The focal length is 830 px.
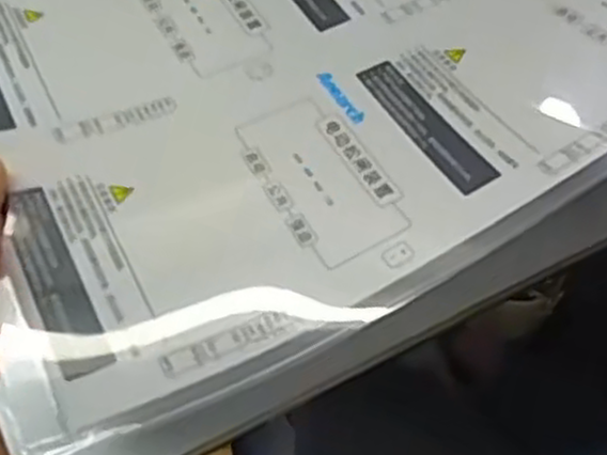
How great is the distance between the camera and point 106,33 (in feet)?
1.448

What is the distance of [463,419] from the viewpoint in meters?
0.633

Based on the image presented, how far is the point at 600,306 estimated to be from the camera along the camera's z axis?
0.643m

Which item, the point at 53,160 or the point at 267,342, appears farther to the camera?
the point at 53,160

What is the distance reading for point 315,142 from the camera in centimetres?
39.2

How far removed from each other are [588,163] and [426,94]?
3.54 inches

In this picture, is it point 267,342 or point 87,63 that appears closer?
point 267,342

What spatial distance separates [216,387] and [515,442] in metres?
0.371

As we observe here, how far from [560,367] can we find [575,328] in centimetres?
3.3

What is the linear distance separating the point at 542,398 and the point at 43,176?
1.388 ft

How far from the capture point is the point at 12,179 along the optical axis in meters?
0.368

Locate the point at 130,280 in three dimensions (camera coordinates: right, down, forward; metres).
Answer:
(-0.071, 0.021, 0.344)

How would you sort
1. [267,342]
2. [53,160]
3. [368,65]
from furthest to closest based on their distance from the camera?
1. [368,65]
2. [53,160]
3. [267,342]

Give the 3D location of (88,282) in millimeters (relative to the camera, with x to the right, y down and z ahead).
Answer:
(-87, 22, 342)

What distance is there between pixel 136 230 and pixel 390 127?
0.128 m

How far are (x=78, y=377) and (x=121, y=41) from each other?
0.650 feet

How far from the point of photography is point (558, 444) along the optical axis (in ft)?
2.024

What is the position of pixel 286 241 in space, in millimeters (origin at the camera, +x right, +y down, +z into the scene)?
(-7, 6, 355)

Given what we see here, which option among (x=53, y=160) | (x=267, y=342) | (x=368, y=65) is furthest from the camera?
(x=368, y=65)

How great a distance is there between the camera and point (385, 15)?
0.441 m

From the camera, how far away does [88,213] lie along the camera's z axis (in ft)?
1.194

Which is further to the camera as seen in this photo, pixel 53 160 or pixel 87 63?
pixel 87 63

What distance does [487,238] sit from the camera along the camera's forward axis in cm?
34.0
